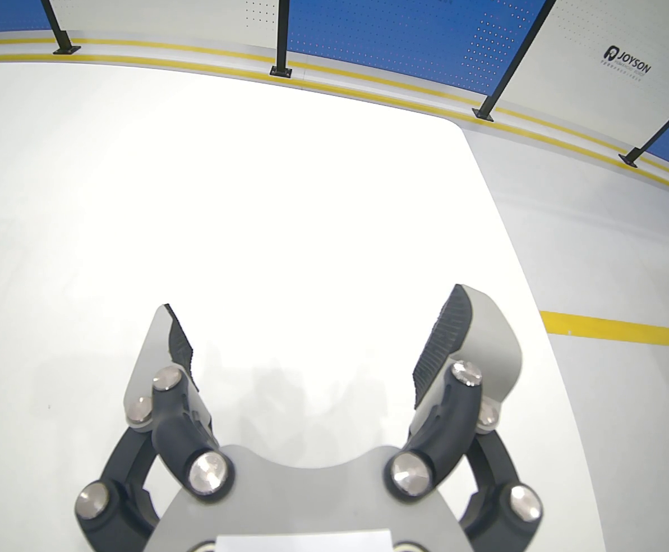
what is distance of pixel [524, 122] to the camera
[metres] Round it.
2.1
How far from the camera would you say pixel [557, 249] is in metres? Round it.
1.4
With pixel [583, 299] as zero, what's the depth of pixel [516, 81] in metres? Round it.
0.6
